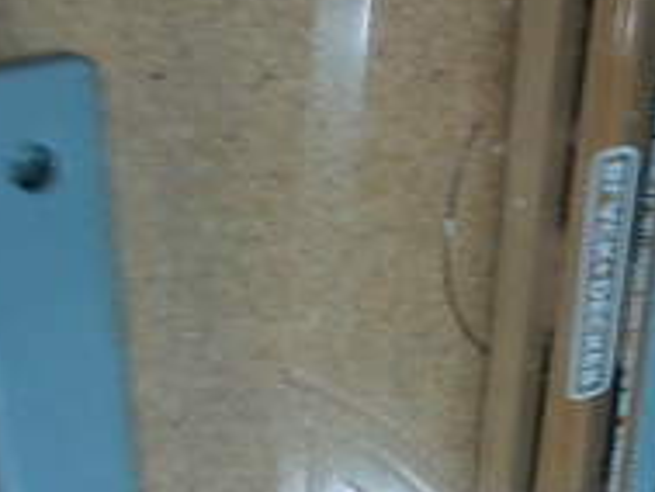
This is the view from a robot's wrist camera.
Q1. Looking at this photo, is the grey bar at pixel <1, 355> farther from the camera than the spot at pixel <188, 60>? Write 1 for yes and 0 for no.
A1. 0

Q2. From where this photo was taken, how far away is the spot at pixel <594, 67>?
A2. 25.6 centimetres

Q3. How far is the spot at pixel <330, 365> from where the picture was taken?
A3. 28.3 centimetres

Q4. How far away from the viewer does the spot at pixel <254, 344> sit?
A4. 26.4 centimetres

